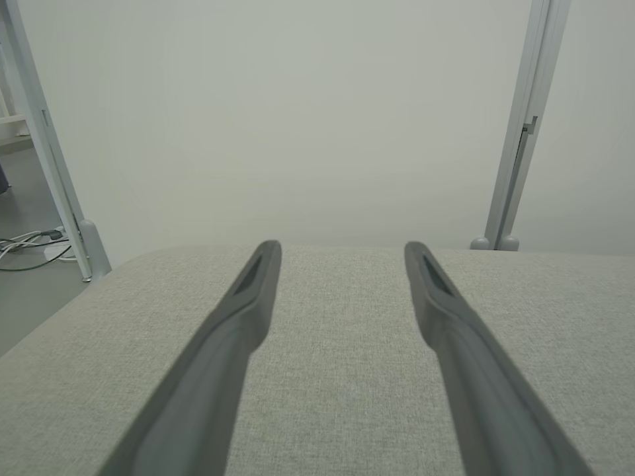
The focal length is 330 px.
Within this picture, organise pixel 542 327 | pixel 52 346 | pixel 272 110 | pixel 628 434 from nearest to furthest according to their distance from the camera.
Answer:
pixel 628 434 → pixel 542 327 → pixel 52 346 → pixel 272 110

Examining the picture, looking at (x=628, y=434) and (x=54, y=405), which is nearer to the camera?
(x=628, y=434)

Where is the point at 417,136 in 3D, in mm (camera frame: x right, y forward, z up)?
(200, 623, 204)

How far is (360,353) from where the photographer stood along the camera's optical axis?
26.4 cm

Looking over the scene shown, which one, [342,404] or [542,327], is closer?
[342,404]

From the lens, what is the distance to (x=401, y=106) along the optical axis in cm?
60.3

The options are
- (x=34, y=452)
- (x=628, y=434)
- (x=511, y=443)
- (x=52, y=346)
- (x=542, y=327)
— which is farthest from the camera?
(x=52, y=346)

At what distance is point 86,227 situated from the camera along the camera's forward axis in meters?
0.918

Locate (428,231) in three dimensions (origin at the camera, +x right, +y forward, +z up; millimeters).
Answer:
(254, 715, 16)

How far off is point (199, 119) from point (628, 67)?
83.4 centimetres

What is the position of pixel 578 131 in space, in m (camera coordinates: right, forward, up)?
(0.513, 0.569, 0.211)

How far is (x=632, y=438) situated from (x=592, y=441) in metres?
0.027

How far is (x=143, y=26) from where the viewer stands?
24.55 inches

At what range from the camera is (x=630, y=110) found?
532mm

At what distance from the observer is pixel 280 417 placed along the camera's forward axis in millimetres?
224

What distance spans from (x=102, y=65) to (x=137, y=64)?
0.081 meters

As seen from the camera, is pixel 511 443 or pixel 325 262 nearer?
pixel 511 443

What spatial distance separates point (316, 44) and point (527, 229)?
1.946ft

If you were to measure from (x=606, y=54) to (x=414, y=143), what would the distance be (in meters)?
0.374

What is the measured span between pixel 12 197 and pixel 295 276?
7.047ft

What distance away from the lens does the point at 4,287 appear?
1.120 metres

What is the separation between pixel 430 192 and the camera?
26.40 inches

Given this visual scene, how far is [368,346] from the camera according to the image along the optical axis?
272mm
